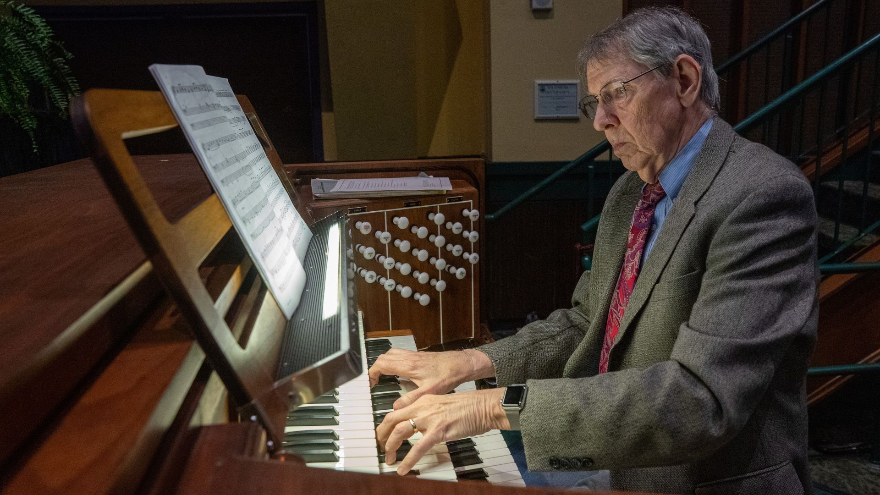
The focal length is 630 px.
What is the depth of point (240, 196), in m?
0.956
